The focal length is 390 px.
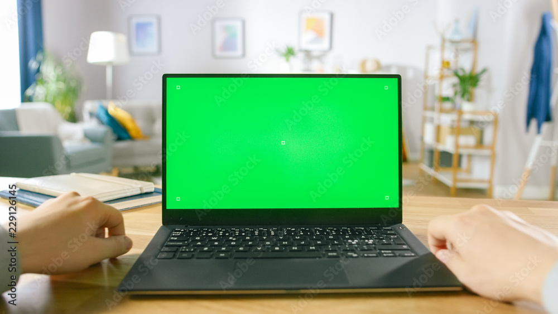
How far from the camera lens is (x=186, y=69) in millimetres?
5578

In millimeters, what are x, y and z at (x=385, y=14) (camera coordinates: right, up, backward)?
(1449, 1947, -5281)

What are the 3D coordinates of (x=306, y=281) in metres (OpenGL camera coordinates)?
(0.03, -0.15, -0.47)

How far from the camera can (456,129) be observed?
136 inches

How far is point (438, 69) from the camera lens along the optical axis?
13.1 feet

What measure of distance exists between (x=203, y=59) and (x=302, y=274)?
544cm

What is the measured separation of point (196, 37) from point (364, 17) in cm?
238

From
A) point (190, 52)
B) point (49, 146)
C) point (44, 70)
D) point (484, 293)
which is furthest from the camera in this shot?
point (190, 52)

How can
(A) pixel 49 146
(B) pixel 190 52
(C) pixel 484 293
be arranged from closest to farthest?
(C) pixel 484 293 < (A) pixel 49 146 < (B) pixel 190 52

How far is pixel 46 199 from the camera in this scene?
2.72 feet

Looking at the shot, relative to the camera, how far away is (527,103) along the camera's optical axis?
3199 mm

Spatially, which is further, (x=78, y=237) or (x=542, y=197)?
(x=542, y=197)

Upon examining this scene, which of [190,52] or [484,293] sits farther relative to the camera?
[190,52]

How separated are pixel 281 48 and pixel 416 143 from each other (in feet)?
7.69

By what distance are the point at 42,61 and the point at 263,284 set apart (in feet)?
17.2

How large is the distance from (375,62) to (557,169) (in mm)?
2578

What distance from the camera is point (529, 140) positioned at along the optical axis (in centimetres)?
336

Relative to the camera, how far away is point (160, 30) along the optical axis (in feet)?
18.2

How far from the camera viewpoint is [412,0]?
5227 millimetres

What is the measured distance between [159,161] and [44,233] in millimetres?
3502

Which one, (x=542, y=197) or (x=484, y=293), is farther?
(x=542, y=197)

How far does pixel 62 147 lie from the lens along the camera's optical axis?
283 cm

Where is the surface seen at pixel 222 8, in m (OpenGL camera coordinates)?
(-0.79, 2.10, -5.45)
